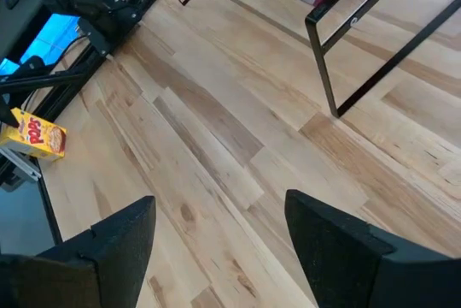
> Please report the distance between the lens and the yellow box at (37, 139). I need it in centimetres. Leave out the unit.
58.5
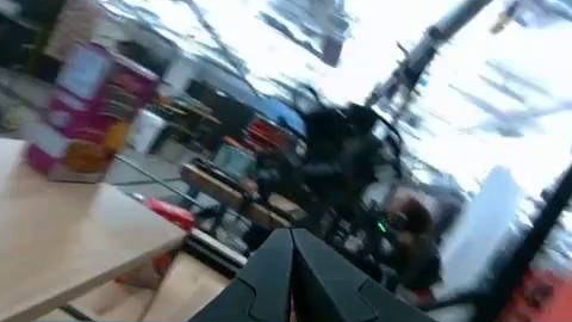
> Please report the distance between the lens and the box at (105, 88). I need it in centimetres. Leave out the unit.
34.1
